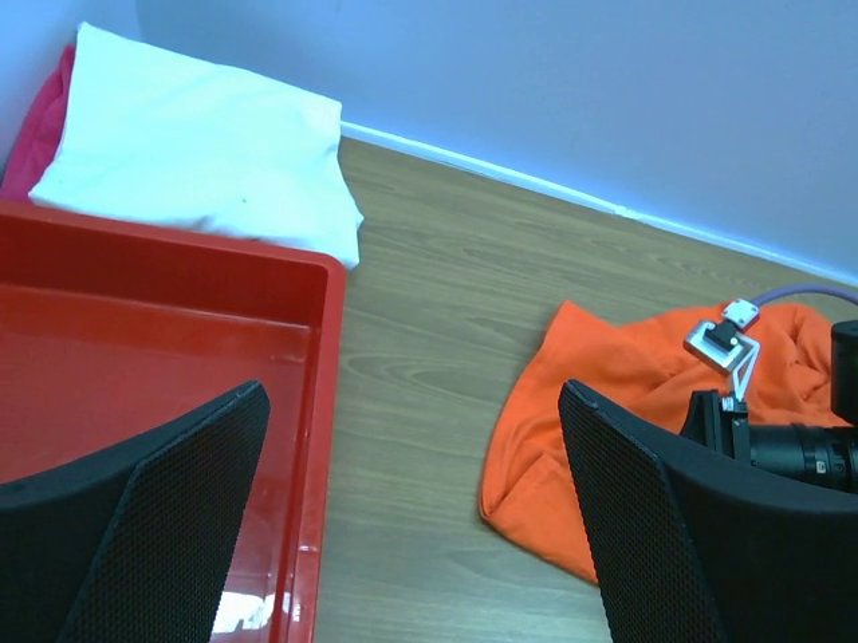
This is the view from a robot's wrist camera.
Operator: Is the orange cloth at (638, 365) less than 20 centimetres from where the fingers end?
Robot: no
Operator: gap between jaw tips and the rigid red plastic bin at (132, 322) (centimetres)?
Robot: 34.8 centimetres
